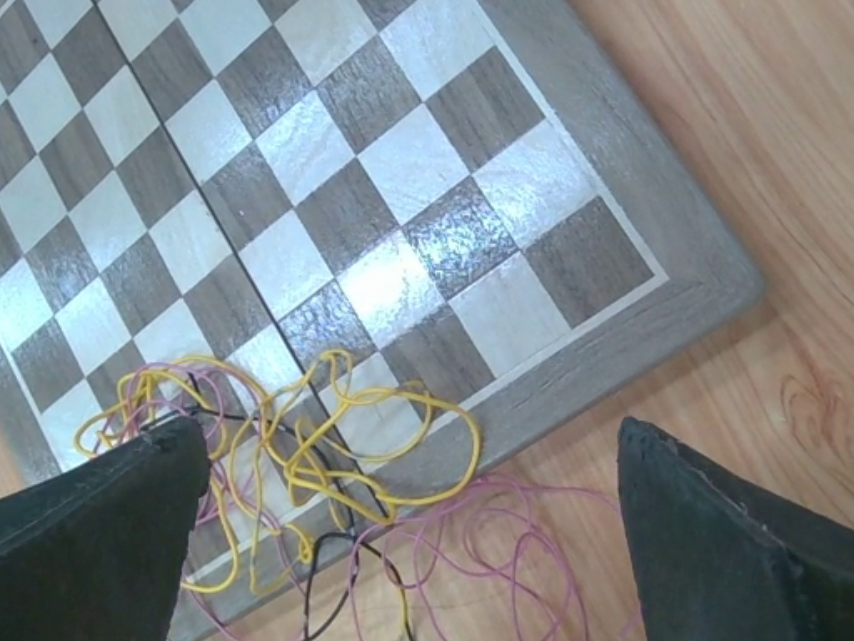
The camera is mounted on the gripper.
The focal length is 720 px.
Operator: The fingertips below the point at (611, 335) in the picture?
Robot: yes
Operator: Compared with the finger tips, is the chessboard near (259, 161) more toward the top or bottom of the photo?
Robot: top
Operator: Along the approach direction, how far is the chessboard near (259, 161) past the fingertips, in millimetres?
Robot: roughly 141 millimetres
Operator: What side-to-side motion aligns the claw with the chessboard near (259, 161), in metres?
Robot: 0.058 metres to the left
